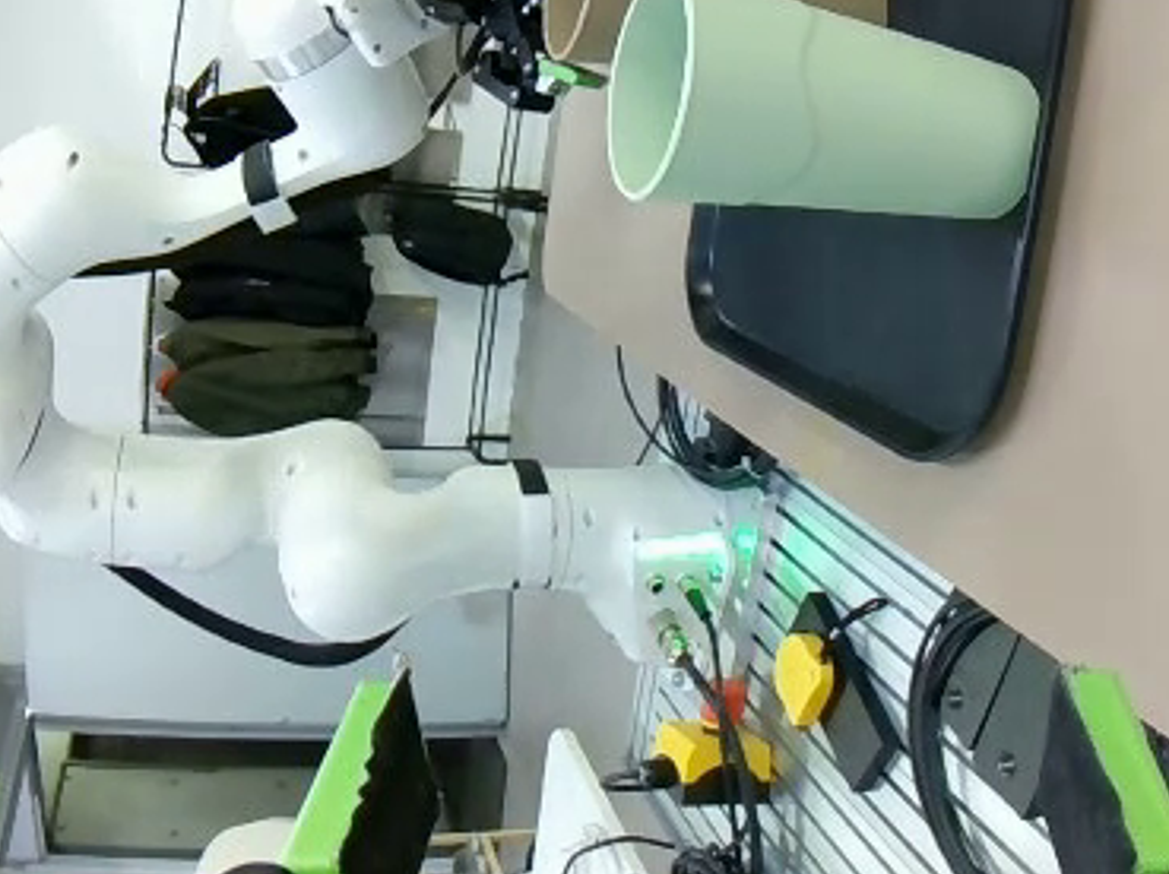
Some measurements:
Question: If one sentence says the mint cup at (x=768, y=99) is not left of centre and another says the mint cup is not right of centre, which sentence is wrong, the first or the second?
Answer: the second

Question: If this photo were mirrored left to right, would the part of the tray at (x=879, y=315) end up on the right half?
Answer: no

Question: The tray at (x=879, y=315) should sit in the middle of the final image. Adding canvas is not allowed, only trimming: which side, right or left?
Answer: left

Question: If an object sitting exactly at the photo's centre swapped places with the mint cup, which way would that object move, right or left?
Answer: right

